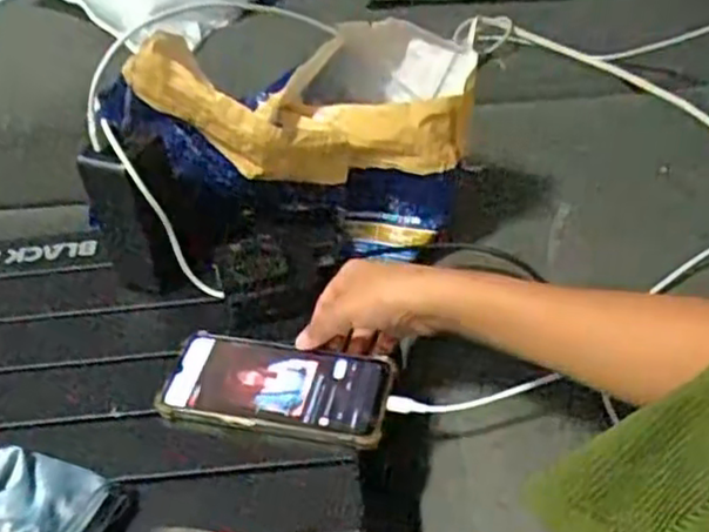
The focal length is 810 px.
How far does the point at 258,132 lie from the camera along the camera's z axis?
635 millimetres

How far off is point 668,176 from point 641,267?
9.9 cm

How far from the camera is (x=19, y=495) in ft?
1.687

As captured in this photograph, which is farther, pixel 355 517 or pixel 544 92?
pixel 544 92

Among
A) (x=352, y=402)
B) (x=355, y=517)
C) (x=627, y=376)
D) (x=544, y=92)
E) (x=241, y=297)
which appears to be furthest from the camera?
(x=544, y=92)

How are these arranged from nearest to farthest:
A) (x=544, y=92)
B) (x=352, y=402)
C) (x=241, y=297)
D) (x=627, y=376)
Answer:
(x=627, y=376)
(x=352, y=402)
(x=241, y=297)
(x=544, y=92)

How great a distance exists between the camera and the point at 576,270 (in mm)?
796

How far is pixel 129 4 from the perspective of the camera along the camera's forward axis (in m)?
1.154

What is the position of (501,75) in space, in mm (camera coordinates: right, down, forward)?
(177, -227, 1013)

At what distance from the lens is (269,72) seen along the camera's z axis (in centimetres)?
111.7

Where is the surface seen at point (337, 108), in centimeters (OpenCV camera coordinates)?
(-1.5, -13.2, 70.1)

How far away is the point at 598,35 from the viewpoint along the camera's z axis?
1205 millimetres

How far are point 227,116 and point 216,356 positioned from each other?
0.184 meters

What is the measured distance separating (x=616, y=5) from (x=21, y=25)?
90.5cm

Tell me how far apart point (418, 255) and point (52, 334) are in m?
0.321

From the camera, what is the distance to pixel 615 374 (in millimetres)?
471

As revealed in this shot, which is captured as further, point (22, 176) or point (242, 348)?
point (22, 176)

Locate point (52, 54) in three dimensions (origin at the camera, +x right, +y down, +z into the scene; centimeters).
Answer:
(-50.2, -34.7, 136.5)

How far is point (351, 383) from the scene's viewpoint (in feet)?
1.928

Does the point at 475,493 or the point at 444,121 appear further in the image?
the point at 444,121

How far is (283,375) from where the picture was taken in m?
0.597

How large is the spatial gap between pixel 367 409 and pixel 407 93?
313mm

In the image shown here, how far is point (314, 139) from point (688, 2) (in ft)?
2.492
